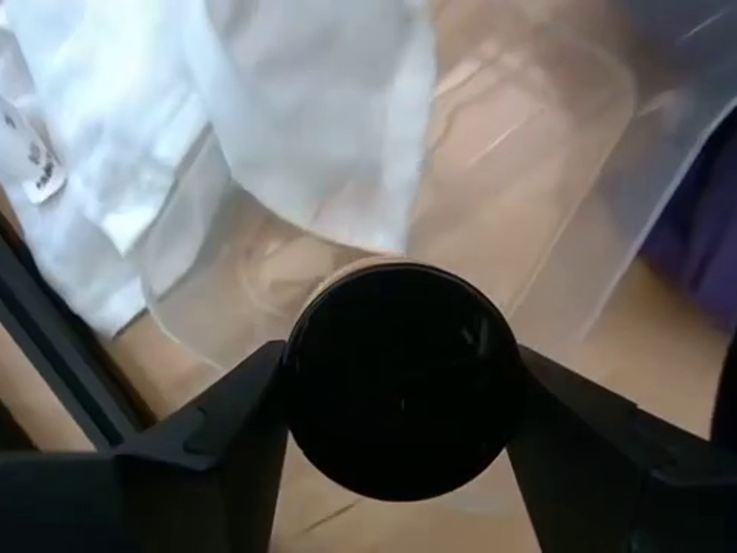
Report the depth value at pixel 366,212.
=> 15.3cm
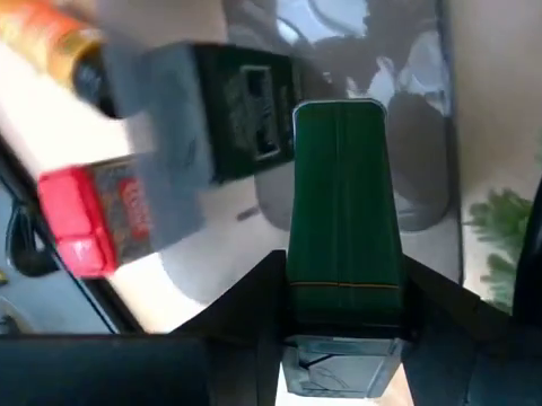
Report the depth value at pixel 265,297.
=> 7.5cm
